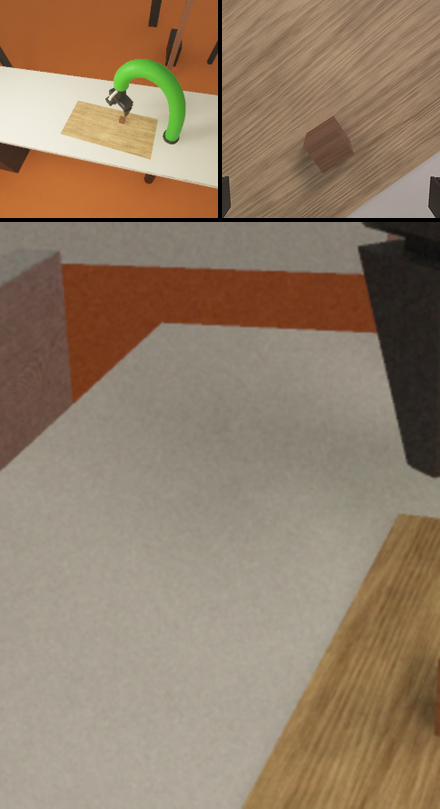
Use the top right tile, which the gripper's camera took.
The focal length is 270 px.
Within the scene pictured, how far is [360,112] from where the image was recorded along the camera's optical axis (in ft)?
0.864

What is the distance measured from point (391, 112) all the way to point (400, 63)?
47 mm

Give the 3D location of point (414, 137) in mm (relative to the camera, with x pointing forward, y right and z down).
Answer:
(269, 83, 28)

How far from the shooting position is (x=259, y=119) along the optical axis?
0.864ft

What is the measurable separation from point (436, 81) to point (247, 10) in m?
0.186

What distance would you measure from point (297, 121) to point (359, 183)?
8.9 cm

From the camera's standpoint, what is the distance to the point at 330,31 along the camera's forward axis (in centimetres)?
24.9

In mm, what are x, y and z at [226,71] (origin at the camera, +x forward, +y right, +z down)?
(254, -97, -34)

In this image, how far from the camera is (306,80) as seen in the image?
257mm

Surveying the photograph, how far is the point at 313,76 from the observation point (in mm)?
256

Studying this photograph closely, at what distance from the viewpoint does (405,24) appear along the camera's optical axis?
24.8cm

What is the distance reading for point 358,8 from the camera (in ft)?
0.804

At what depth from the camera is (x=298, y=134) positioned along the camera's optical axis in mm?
267

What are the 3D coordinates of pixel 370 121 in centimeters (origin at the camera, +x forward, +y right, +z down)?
(26.5, 3.8, 1.2)

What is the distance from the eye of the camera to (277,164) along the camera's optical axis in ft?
0.894
